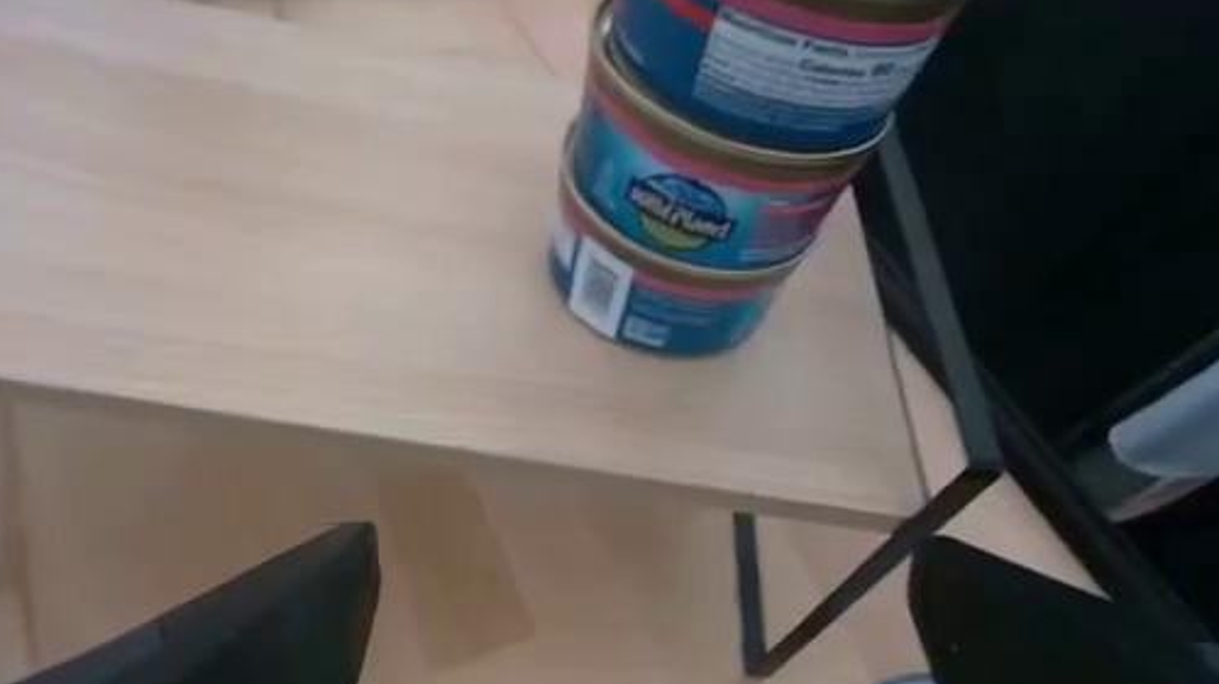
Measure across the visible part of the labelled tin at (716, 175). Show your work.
Physical size ≈ 7.3 cm
Endpoints: (584, 104), (816, 229)
Apparent size = √((816 − 584)² + (229 − 104)²) = 264 px
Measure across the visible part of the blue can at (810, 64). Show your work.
Physical size ≈ 6.7 cm
Endpoints: (631, 64), (922, 64)
Apparent size = 922 − 631 = 291 px
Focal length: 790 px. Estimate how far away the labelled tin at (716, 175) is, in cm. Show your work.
Distance = focal length × physical size ÷ apparent size = 790 × 7.3 ÷ 264 = 21.8 cm
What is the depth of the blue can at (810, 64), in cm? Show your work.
Distance = focal length × physical size ÷ apparent size = 790 × 6.7 ÷ 291 = 18.2 cm
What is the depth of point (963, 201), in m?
1.39
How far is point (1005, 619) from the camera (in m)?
0.09
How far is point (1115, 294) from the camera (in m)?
1.25
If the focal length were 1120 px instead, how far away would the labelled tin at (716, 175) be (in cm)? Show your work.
Distance = focal length × physical size ÷ apparent size = 1120 × 7.3 ÷ 264 = 31.0 cm
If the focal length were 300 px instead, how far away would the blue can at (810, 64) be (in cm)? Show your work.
Distance = focal length × physical size ÷ apparent size = 300 × 6.7 ÷ 291 = 6.9 cm
